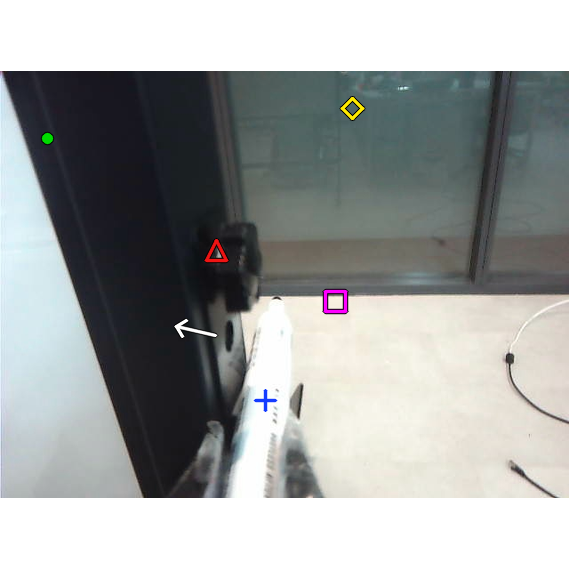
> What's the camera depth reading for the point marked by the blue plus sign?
0.113 m.
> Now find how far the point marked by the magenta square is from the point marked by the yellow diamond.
0.807 m.
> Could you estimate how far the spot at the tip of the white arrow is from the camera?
0.090 m.
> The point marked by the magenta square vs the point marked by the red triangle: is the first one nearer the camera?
No.
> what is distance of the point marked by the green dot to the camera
0.075 m.
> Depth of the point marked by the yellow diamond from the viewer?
1.541 m.
